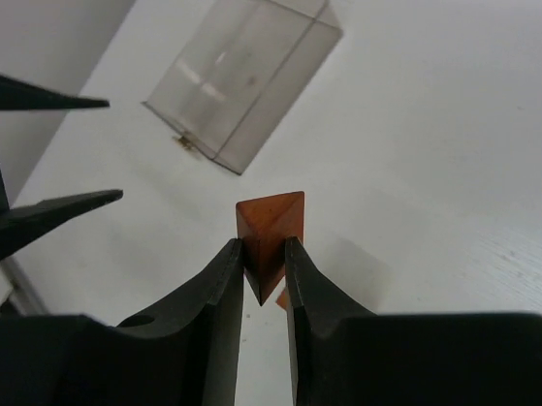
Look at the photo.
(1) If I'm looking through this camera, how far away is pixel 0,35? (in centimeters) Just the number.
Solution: 63.9
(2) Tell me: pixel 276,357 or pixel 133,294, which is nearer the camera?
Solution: pixel 276,357
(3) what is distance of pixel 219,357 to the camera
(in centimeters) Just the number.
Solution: 7.7
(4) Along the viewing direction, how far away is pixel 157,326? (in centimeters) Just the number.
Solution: 6.9
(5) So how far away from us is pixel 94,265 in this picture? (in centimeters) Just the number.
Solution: 57.2
